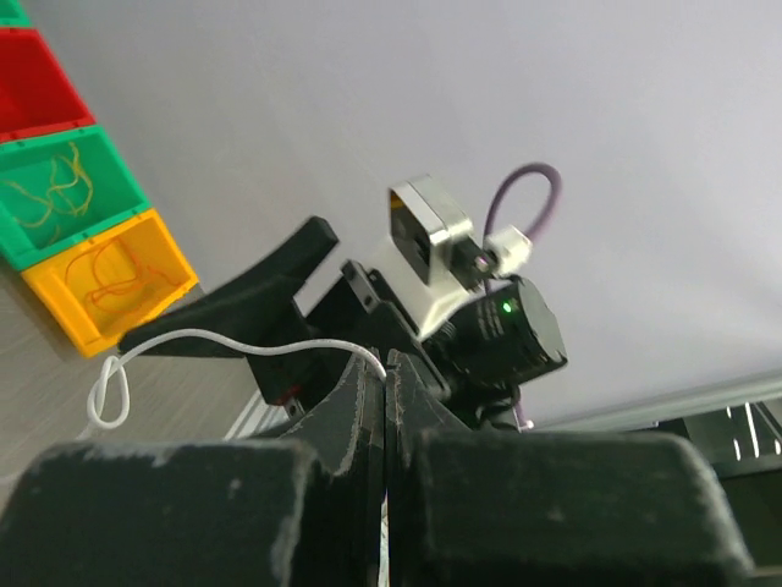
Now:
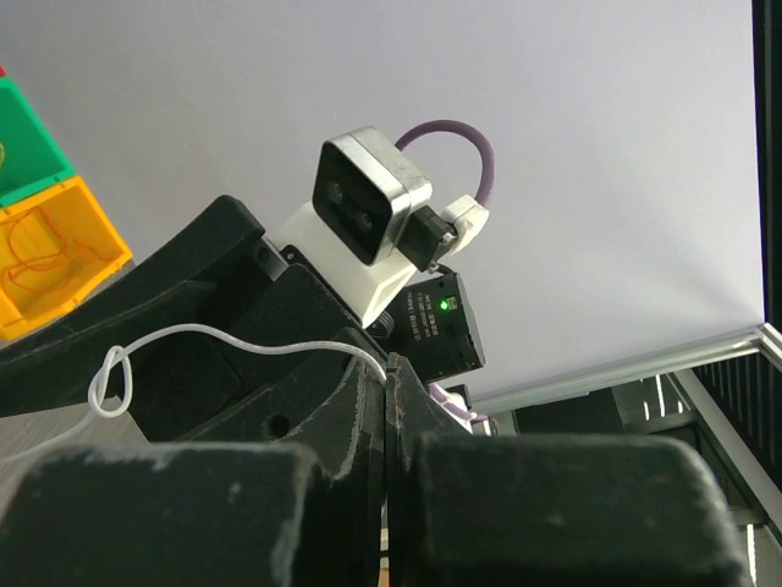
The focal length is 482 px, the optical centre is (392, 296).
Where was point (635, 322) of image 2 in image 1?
[708, 347]
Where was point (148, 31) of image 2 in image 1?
[216, 76]
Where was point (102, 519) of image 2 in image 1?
on the gripper
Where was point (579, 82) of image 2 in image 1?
[633, 98]
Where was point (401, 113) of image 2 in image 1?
[450, 138]
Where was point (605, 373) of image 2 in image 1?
[675, 402]
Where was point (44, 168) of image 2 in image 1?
[124, 202]
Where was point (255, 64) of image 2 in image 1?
[312, 99]
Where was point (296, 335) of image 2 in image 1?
moved
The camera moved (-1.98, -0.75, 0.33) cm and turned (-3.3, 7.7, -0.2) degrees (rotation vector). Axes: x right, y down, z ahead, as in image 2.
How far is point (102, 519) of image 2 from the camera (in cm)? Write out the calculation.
In image 1: it moves with the camera, so can't triangulate
Estimated depth: about 3.0 cm
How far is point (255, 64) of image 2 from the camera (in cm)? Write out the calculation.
In image 1: (312, 99)
Lens distortion: small
Without the rotation = (312, 99) rotated by (3.3, -7.7, 0.2) degrees = (241, 58)
Parallax in x = 241 - 255 = -14 px
Pixels from centre = 241 - 392 = -151 px
Depth = (focal length * move right - pixels from centre * move ahead) / parallax = (482 * (-1.98) - (-151) * 0.33) / (-14) = (-954.36 - (-49.83)) / (-14) = -904.53 / (-14) = 64.6 cm
